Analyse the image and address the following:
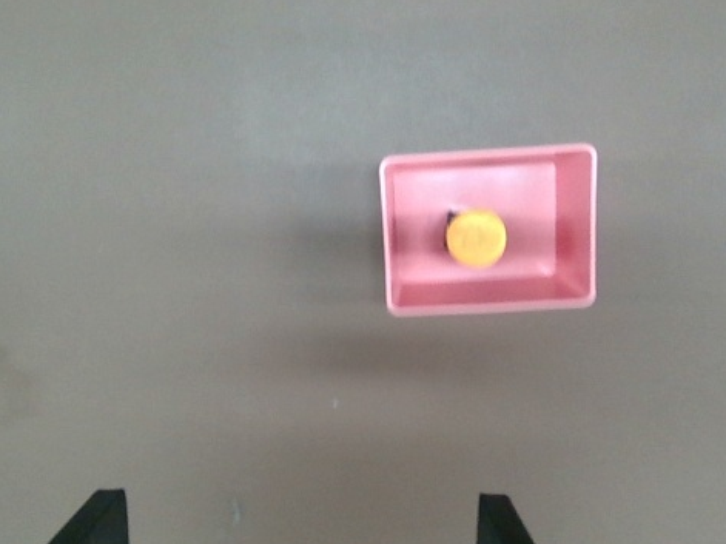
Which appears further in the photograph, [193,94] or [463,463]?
[463,463]

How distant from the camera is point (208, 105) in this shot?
47.4cm

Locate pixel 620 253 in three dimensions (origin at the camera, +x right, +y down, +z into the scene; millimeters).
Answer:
(205, -14, 480)

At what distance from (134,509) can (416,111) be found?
0.430 metres

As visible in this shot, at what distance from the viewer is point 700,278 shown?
480 millimetres

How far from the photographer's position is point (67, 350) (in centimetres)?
51.1

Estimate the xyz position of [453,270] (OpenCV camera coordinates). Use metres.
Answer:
(0.073, -0.001, 0.484)

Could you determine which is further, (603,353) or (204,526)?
(204,526)

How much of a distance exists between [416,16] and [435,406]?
1.025 feet

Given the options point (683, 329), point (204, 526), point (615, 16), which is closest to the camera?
point (615, 16)

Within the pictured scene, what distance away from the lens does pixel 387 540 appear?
0.527 m

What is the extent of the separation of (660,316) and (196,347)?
0.385 metres

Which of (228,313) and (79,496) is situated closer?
(228,313)

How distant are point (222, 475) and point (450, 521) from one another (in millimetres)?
207

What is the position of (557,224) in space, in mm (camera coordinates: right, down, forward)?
(152, -37, 472)

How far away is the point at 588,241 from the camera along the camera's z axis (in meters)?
0.420

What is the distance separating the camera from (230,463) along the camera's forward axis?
20.54 inches

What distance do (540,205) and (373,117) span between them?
0.148 m

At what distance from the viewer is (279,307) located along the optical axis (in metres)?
0.498

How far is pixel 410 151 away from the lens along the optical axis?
0.474 metres

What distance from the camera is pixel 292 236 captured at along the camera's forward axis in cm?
48.8

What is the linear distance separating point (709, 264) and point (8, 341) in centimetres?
59.3

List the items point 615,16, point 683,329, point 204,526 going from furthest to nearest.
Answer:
point 204,526 > point 683,329 > point 615,16
